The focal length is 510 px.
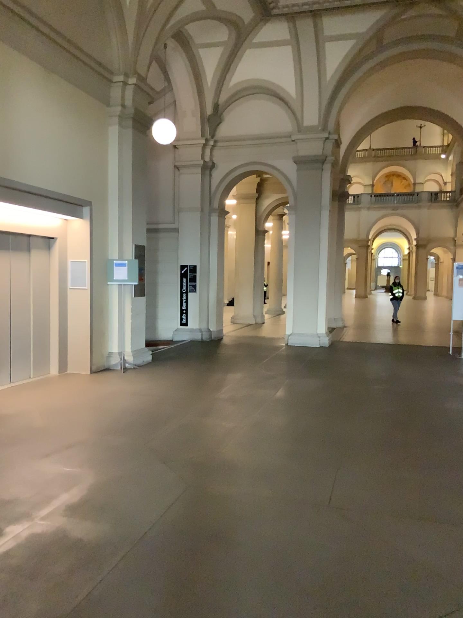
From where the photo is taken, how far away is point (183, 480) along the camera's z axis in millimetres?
3844

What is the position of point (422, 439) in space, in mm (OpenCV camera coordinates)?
(1800, 1287, 4816)

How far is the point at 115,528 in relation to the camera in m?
3.12

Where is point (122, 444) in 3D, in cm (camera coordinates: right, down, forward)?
(-95, 126, 455)

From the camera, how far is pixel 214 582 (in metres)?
2.62

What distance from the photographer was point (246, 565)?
9.07 feet

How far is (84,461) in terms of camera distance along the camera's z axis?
4.15 m

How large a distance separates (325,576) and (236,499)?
98 cm

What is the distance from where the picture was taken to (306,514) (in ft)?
11.0

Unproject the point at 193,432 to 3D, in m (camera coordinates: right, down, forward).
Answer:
(-0.36, 1.25, 4.93)

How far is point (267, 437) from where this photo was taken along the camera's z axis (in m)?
4.85

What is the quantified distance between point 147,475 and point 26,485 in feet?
2.83

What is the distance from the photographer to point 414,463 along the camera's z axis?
14.0 ft

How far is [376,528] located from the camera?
3186 mm
